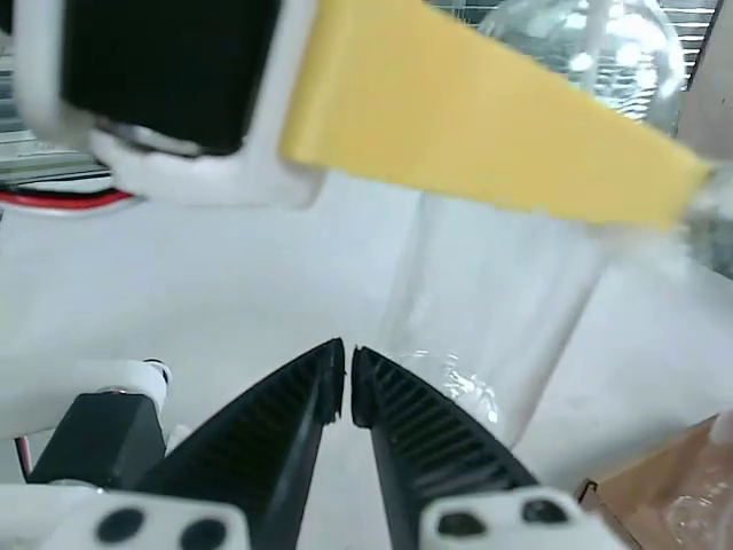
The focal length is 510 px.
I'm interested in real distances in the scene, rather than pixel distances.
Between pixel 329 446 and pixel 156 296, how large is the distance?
0.196 meters

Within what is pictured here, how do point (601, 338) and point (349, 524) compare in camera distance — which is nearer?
point (349, 524)

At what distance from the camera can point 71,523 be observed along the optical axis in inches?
2.79

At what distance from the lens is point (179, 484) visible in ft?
0.276

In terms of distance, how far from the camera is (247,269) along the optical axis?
1.457 feet

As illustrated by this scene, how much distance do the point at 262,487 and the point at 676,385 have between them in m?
0.374

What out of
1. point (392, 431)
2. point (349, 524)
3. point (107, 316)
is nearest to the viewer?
point (392, 431)

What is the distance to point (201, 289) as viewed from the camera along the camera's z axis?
417 millimetres

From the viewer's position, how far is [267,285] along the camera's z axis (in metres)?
0.428

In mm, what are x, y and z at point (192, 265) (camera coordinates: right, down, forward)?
(-157, -9, 443)

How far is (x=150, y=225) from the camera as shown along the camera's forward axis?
49.3 cm

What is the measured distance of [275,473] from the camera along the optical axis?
8.7 centimetres

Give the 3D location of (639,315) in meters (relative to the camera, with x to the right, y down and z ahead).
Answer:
(0.222, 0.034, 0.437)

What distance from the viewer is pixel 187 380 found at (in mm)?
339

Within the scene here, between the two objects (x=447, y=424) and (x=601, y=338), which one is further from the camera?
(x=601, y=338)

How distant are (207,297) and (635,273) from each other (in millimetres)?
387

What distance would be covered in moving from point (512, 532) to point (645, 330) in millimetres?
402

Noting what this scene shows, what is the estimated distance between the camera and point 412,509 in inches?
3.23

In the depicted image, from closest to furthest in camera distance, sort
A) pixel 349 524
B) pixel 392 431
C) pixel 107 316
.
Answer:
pixel 392 431 < pixel 349 524 < pixel 107 316

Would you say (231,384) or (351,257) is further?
(351,257)

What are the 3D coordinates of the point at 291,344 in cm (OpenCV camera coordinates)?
(-6.1, 5.0, 37.3)

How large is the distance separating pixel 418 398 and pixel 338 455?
211 millimetres

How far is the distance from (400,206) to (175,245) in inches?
9.12
